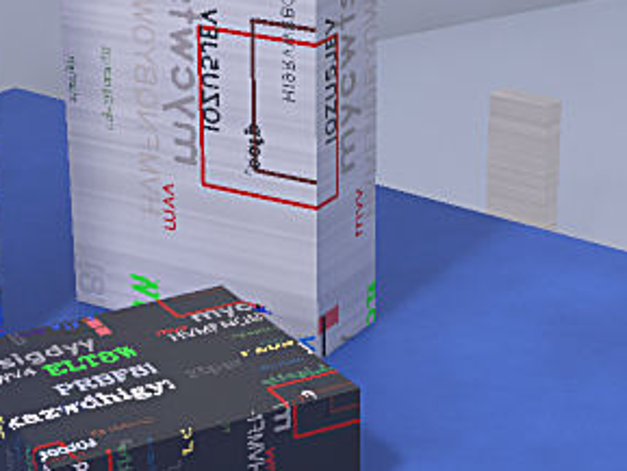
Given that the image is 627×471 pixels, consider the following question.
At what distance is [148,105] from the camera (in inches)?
24.29

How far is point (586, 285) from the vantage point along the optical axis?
668 mm

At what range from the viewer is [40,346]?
1.822 ft

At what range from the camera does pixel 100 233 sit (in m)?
0.64

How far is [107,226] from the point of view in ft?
2.10

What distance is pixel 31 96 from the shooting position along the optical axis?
0.85 m

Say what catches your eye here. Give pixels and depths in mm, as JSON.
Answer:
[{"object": "box", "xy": [148, 426], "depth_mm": 513}]

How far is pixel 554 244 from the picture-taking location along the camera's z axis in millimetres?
700
